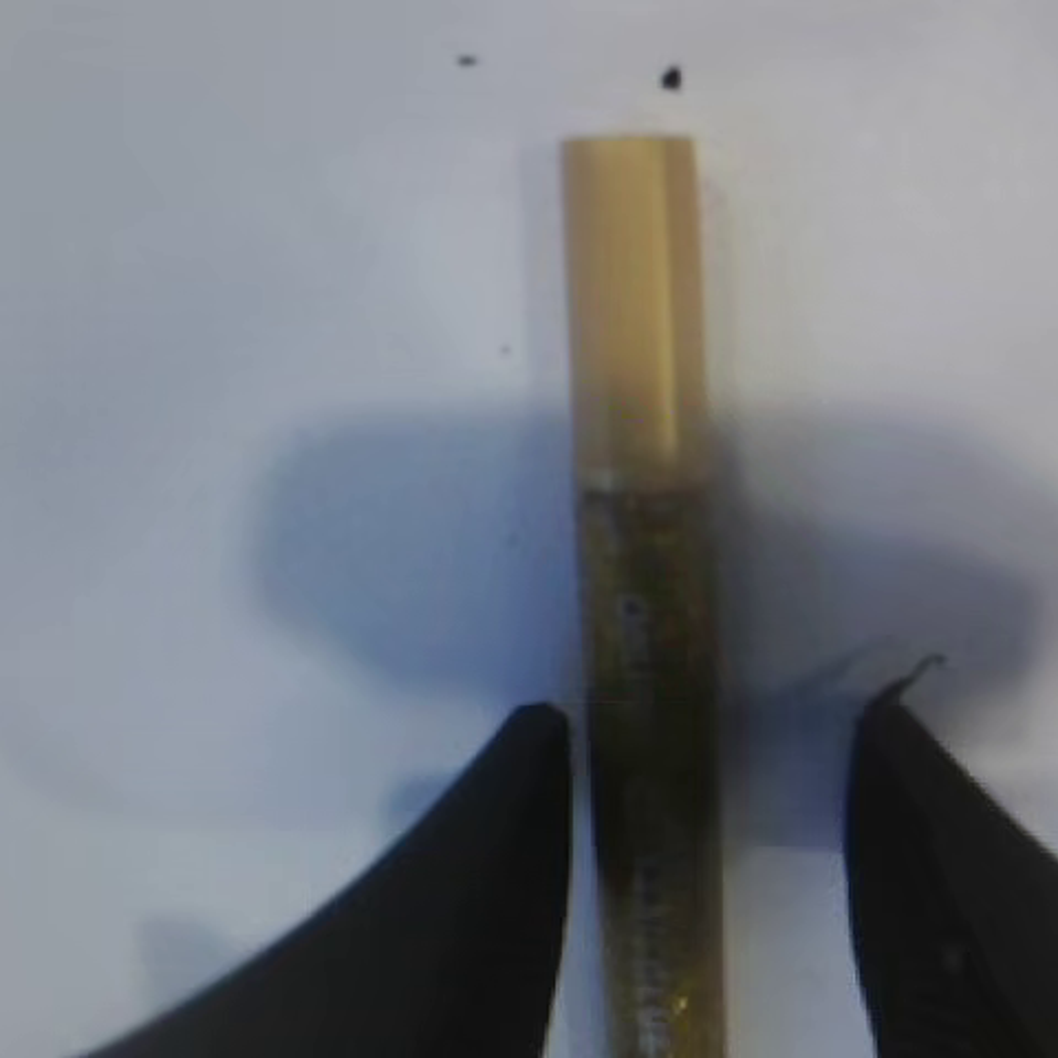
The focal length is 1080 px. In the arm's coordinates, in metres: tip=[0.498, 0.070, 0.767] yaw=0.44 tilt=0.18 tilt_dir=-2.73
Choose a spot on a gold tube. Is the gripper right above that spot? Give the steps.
Gold tube: pixel (631, 188)
Going straight down, the gripper lands at: (708, 777)
Error right in the image ~ -0.006 m
Error up in the image ~ 0.064 m
Image right, in the arm's axes = (cos(yaw), sin(yaw)) = (cos(0.44), sin(0.44)) = (0.905, 0.426)
Image up, in the arm's axes = (-sin(yaw), cos(yaw)) = (-0.426, 0.905)
Move = error right * image right + error up * image up = -0.006 * (0.905, 0.426) + 0.064 * (-0.426, 0.905) = (-0.033, 0.055) m
New position = tip + move = (0.498, 0.070) + (-0.033, 0.055) = (0.465, 0.125) m
Length of the move = sqrt((-0.033)**2 + 0.055**2) = 0.064 m
Lined up (within 0.02 m)? 0.064 >= 0.02, so no
